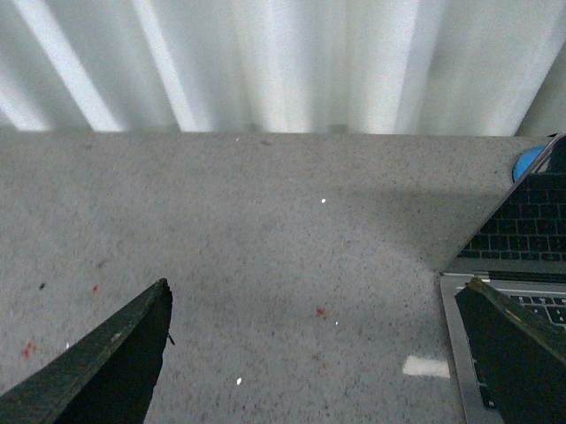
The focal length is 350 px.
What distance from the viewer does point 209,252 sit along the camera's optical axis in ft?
1.306

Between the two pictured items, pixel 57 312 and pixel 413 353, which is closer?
pixel 413 353

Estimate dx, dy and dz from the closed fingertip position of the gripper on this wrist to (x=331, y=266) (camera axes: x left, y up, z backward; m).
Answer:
(-0.042, -0.030, -0.272)

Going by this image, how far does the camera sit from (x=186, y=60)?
0.464 metres

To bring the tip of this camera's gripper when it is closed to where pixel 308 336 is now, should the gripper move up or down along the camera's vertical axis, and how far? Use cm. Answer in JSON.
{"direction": "down", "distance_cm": 8.9}

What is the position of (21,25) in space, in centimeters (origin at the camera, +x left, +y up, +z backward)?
(35.6, 26.2, -47.7)

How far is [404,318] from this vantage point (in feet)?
1.082

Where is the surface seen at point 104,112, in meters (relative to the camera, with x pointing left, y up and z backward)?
(0.275, 0.162, -0.541)

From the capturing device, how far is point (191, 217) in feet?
1.426

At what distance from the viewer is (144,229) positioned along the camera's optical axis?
428 mm

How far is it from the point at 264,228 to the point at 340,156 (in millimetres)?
160

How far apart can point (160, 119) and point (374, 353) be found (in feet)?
1.548

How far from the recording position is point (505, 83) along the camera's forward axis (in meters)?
0.445

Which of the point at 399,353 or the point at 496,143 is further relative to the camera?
the point at 496,143

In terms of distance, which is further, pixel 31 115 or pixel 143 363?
pixel 31 115

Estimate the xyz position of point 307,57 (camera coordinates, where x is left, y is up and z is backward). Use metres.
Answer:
(-0.030, 0.202, -0.444)

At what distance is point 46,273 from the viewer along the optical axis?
0.394 meters

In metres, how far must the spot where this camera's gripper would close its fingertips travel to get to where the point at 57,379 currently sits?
0.063

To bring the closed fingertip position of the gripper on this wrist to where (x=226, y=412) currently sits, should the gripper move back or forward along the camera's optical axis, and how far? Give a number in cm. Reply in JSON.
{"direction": "forward", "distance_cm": 18.5}

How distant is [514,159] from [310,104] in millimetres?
281

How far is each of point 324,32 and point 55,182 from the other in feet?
1.379

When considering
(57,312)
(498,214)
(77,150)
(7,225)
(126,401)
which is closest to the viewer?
(126,401)

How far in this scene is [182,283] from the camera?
372 millimetres

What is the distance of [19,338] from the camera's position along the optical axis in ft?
1.128

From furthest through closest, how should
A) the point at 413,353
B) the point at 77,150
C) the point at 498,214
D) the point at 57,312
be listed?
1. the point at 77,150
2. the point at 57,312
3. the point at 413,353
4. the point at 498,214

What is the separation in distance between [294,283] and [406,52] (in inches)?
11.90

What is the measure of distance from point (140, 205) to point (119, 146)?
0.494 ft
